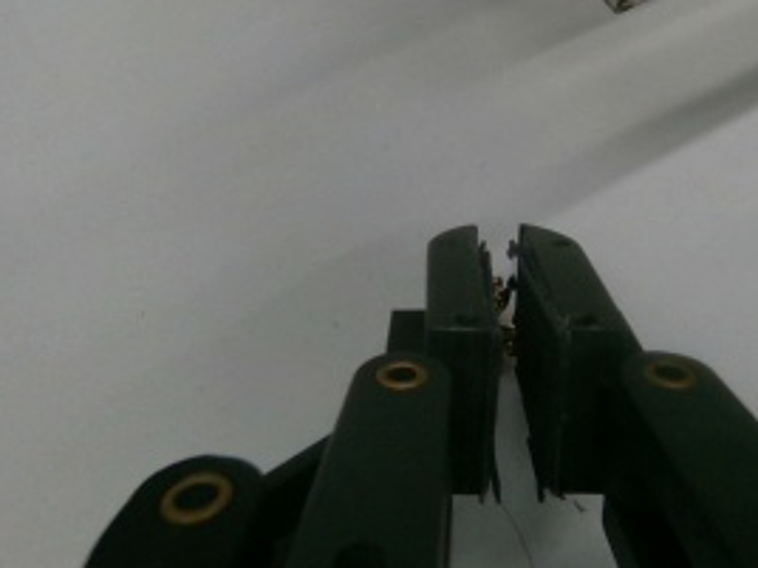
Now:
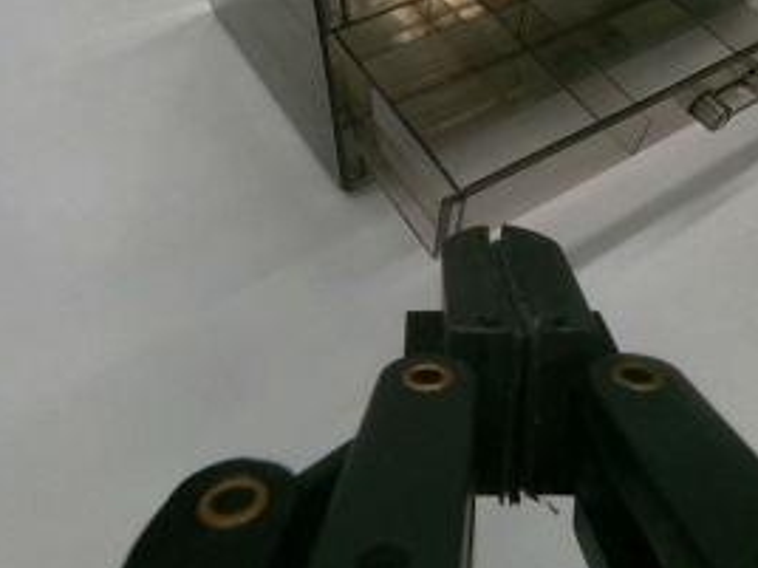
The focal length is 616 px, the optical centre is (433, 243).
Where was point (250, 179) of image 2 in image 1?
out of view
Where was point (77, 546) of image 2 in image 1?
[54, 438]
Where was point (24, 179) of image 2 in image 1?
out of view
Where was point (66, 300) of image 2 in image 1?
[53, 100]
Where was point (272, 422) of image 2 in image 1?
[343, 277]
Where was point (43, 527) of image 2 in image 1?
[7, 406]
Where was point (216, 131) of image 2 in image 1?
out of view
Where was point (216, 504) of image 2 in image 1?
on the gripper
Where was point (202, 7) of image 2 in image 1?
out of view
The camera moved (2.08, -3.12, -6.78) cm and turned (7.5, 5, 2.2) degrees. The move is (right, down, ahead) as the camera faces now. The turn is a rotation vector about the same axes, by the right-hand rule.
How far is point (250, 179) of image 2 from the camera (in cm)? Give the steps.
In image 1: out of view, so can't triangulate
Estimated depth ≈ 23.8 cm
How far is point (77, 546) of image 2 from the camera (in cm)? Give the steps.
In image 1: (54, 438)
Lens distortion: small
Corrected for the turn = (54, 438) rotated by (-7.5, -5, -2.2) degrees = (-39, 565)
Shift in x = -39 - 77 = -116 px
Pixels from centre = -39 - 433 = -472 px
Depth = (focal length * move right - pixels from centre * move ahead) / shift = (616 * 2.08 - (-472) * (-6.78)) / (-116) = (1281.28 - 3200.16) / (-116) = -1918.88 / (-116) = 16.5 cm
